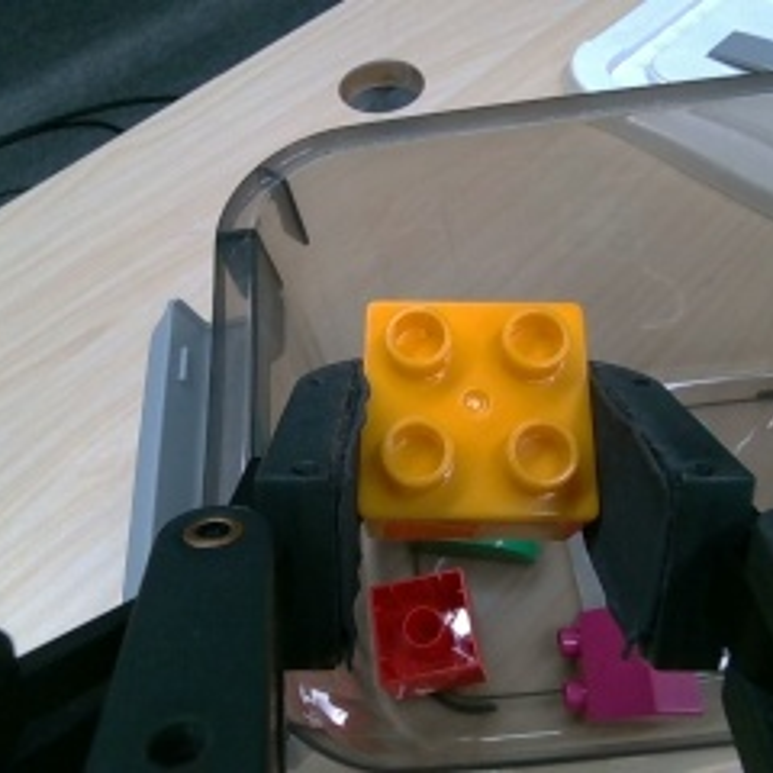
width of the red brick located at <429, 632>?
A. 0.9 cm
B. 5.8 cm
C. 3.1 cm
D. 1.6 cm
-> C. 3.1 cm
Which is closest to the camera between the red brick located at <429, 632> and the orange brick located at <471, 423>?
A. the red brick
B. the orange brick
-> B. the orange brick
